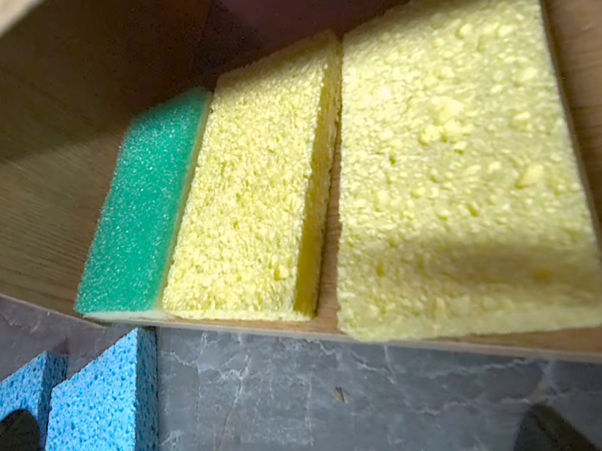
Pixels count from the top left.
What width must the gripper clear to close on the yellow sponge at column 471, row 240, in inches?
2.9in wide.
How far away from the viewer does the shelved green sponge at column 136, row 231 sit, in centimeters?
Somewhere near 25.3cm.
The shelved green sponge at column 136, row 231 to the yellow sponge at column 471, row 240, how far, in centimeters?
~17.0cm
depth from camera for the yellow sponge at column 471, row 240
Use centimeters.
Roughly 14.0cm from the viewpoint.
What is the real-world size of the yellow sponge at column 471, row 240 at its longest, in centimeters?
About 11.9cm.
